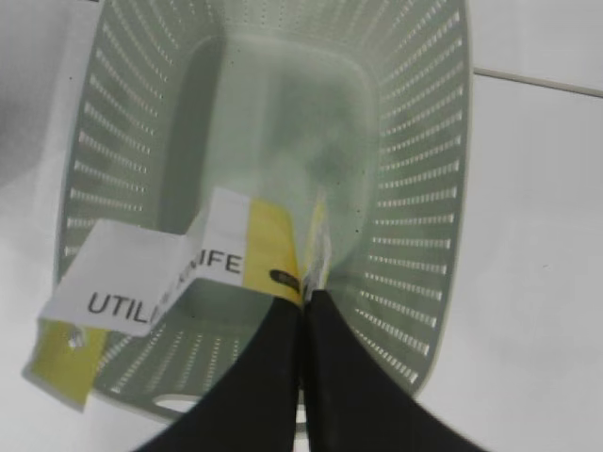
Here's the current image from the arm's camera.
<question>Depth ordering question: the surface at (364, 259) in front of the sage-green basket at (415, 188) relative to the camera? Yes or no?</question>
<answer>No</answer>
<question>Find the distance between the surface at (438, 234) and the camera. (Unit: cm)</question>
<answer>20.9 cm</answer>
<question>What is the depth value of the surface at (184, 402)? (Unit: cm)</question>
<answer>18.6 cm</answer>
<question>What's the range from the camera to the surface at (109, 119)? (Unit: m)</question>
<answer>0.207 m</answer>
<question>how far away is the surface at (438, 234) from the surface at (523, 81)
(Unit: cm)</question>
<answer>15.3 cm</answer>
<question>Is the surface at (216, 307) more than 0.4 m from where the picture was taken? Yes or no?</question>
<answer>No</answer>
